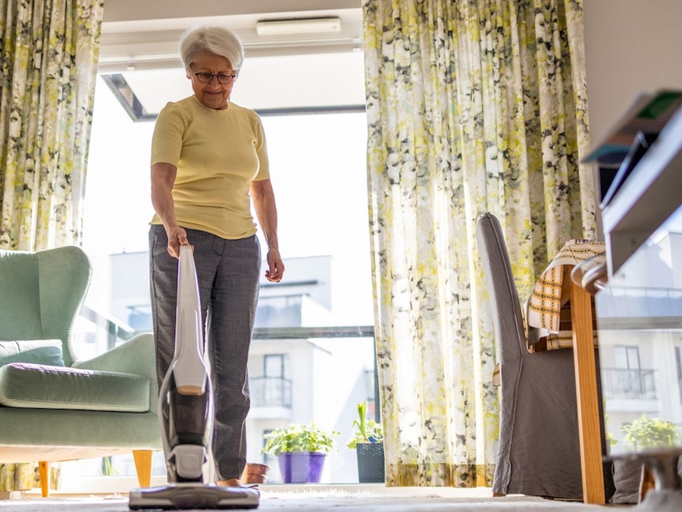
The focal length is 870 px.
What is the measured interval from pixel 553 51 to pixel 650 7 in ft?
1.69

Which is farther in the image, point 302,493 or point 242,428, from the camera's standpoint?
point 302,493

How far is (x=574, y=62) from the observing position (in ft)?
12.4

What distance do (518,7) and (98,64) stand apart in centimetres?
199

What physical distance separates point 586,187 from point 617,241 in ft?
8.18

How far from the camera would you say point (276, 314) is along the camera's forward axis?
4.14 m

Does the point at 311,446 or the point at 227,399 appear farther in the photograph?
the point at 311,446

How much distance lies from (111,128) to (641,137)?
143 inches

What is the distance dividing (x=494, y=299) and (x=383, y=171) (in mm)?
1456

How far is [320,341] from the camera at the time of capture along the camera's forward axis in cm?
410

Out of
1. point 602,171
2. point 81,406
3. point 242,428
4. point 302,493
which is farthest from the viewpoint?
point 302,493

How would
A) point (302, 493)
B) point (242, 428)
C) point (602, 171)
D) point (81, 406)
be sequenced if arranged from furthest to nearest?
1. point (302, 493)
2. point (81, 406)
3. point (242, 428)
4. point (602, 171)

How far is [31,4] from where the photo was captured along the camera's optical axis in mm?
4020

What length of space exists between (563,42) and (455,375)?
157 centimetres

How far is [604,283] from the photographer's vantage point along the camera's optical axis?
1455 mm

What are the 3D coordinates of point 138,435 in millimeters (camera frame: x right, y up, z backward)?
(-662, -587, -2805)

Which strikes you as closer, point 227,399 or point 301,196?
point 227,399

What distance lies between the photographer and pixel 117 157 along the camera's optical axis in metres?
4.28

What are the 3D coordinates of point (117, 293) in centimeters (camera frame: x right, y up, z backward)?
(-109, -18, -418)

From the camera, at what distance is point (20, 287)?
3.22 meters

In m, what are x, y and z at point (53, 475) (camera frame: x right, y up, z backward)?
(-1.20, -0.92, -3.58)

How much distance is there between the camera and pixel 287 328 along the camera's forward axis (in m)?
4.11

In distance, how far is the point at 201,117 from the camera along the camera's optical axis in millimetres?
2301
